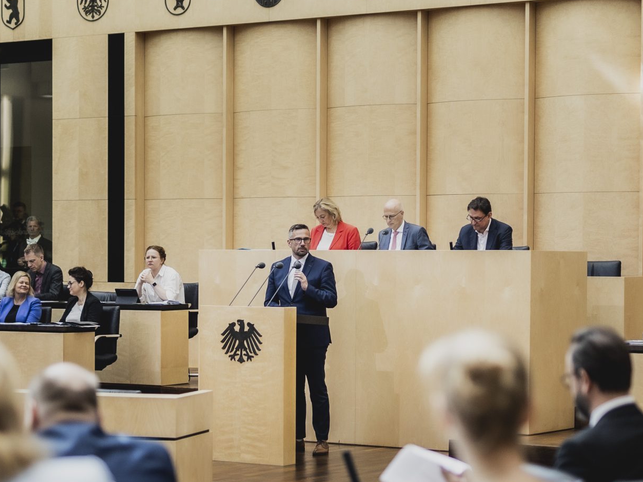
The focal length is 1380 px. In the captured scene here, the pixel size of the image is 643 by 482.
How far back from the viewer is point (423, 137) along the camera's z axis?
43.4ft

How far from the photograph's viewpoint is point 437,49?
43.4 feet

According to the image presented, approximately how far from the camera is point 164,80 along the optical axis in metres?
14.6

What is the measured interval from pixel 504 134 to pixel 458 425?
35.5ft

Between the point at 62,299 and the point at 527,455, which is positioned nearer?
the point at 527,455

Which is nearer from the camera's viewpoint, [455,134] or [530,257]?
[530,257]

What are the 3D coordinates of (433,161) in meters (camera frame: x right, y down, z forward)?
(1.06, -0.76, 13.26)

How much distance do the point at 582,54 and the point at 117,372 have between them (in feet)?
16.5

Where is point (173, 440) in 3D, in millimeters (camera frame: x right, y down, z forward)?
(-771, 1038, 7130)

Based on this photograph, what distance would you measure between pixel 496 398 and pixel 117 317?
9.33 metres

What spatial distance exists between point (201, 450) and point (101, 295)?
5471mm

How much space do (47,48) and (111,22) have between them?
3.25 ft

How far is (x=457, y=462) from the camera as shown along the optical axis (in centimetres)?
337

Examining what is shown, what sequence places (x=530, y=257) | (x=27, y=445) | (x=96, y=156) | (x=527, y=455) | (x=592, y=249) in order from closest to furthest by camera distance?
(x=27, y=445), (x=527, y=455), (x=530, y=257), (x=592, y=249), (x=96, y=156)

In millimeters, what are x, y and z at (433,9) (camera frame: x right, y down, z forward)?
(1047, -2175, 13159)

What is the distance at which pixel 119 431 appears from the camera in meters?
7.33

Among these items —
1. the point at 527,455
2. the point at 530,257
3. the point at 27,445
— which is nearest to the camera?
the point at 27,445

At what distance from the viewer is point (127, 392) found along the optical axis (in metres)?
7.51

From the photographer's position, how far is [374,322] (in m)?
9.42

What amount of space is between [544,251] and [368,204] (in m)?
4.77

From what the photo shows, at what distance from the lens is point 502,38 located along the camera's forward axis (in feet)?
42.4

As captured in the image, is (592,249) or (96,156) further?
(96,156)

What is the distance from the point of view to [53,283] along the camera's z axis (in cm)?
1311
